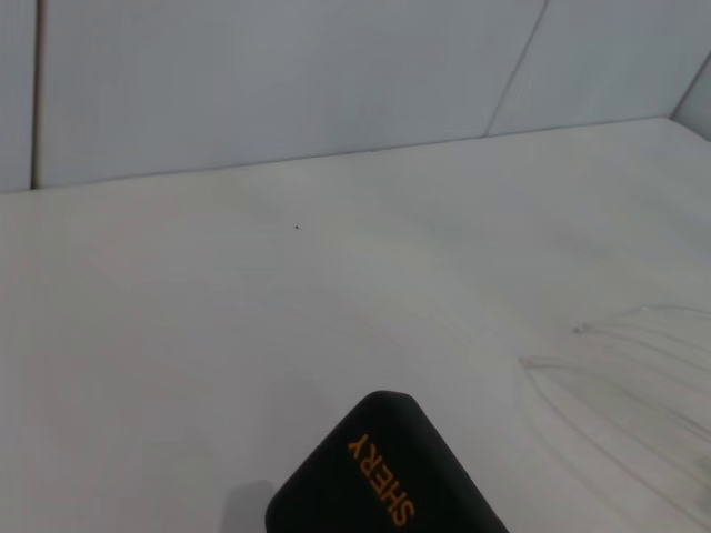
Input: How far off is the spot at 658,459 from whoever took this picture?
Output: about 35.0 centimetres
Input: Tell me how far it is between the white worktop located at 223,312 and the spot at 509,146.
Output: about 37.6 centimetres
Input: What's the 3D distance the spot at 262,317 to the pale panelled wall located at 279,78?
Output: about 16.3 centimetres
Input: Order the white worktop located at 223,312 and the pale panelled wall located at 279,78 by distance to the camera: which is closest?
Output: the white worktop
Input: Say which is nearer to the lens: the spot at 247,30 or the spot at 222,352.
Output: the spot at 222,352
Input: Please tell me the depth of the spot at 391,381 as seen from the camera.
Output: about 33.7 centimetres
